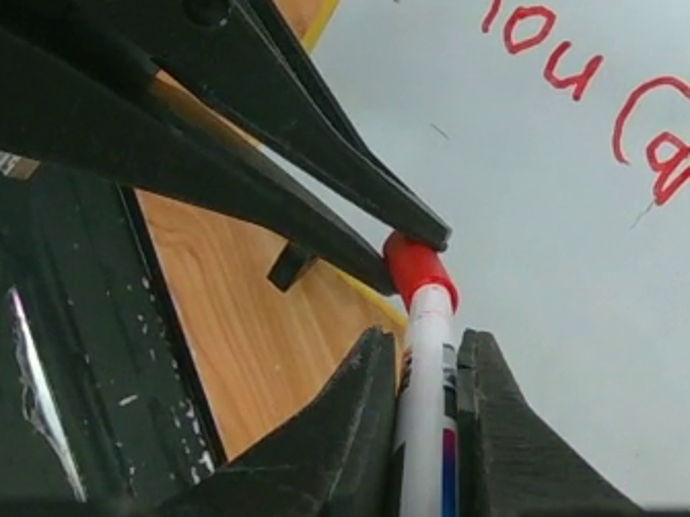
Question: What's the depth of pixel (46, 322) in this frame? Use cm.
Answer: ~47.2 cm

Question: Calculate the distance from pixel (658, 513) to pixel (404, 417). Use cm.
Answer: ~8.9 cm

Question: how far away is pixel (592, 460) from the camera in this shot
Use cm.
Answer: ~43.2 cm

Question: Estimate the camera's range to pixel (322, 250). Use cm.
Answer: ~19.1 cm

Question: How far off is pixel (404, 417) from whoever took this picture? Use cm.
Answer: ~12.2 cm

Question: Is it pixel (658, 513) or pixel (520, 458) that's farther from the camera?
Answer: pixel (520, 458)

